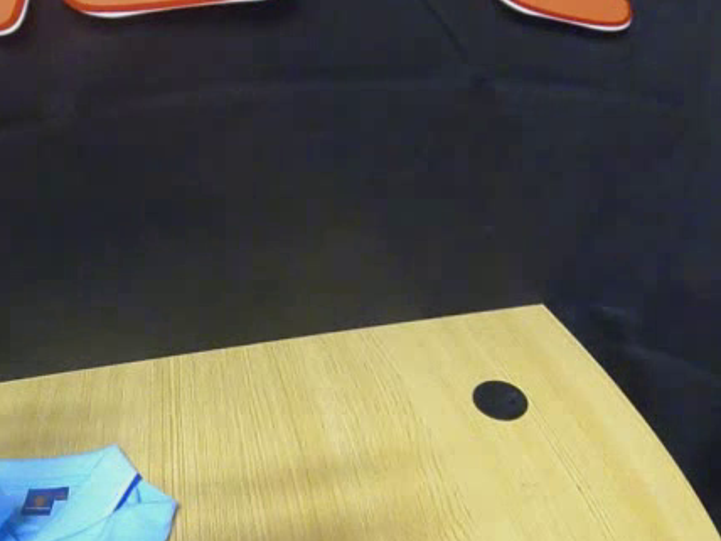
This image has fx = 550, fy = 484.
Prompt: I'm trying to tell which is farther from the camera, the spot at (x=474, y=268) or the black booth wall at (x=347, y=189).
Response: The spot at (x=474, y=268) sits farther back.

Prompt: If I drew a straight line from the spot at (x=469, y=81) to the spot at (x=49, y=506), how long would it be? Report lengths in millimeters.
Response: 523 mm

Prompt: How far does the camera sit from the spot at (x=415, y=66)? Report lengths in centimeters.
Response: The depth is 39.7 cm.

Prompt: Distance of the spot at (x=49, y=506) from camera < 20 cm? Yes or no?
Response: no

